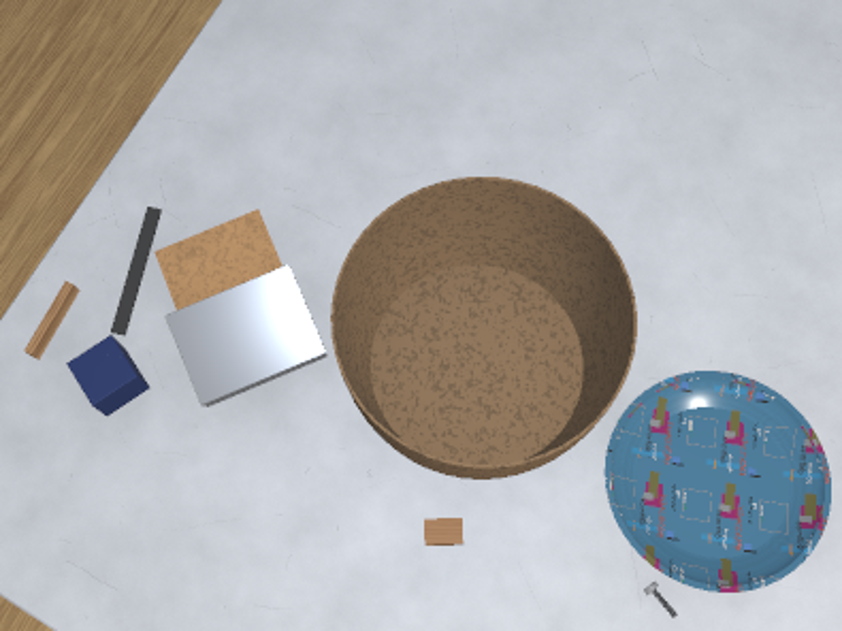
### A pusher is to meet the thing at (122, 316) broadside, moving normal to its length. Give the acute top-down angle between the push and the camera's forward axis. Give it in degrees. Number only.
79

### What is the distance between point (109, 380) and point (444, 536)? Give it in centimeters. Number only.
30

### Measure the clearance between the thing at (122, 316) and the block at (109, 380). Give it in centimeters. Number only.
1

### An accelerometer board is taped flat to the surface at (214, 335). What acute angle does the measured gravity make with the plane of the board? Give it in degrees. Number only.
78

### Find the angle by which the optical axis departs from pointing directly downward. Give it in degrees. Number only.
17

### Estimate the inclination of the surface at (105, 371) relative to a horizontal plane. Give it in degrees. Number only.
0

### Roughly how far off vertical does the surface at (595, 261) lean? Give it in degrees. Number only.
3

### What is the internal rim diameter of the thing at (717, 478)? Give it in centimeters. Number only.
16

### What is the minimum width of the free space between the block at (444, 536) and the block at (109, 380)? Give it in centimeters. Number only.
26

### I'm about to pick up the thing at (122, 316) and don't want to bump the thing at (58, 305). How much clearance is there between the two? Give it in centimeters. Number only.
4

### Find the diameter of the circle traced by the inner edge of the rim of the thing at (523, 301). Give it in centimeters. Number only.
21

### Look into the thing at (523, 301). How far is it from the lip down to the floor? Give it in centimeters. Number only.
14

